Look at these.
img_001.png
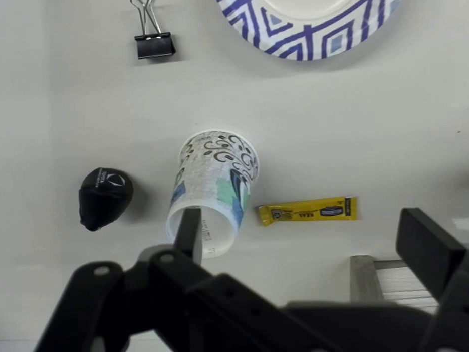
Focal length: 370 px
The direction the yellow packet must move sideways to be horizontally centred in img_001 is left.
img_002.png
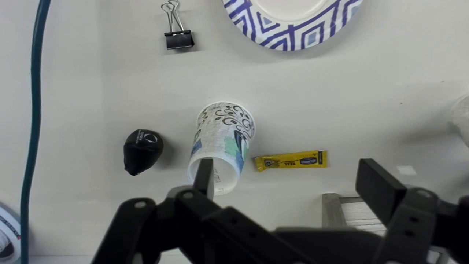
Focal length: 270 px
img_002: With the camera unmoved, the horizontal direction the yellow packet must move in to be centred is left.
